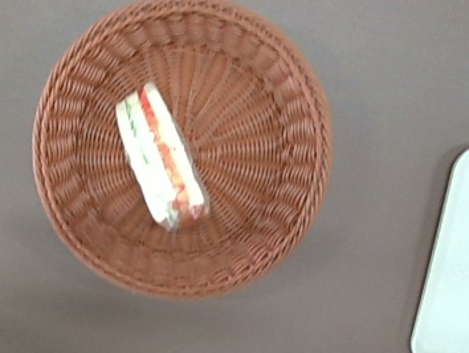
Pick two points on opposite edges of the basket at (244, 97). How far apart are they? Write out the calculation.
Physical span ≈ 29.1 cm
Edge pixels: (33, 147), (331, 147)
Span in the image = 331 − 33 = 298 px
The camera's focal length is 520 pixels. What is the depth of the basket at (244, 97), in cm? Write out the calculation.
Depth = focal length × physical span / span in the image = 520 × 29.1 / 298 = 50.8 cm
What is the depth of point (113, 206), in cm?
56.1
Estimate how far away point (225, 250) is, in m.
0.56
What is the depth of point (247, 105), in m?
0.53
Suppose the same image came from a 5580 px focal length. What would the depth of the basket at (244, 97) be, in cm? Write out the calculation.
Depth = focal length × physical span / span in the image = 5580 × 29.1 / 298 = 544.9 cm
